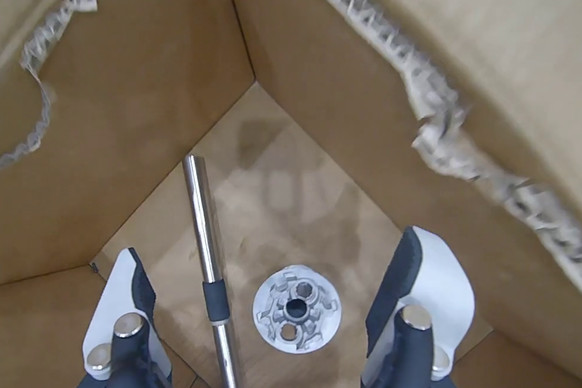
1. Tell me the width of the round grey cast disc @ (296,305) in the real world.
6.8 cm wide.
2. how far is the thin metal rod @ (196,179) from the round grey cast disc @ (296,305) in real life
I'd say 12.7 cm.
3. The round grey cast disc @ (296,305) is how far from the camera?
22.5 cm, roughly.
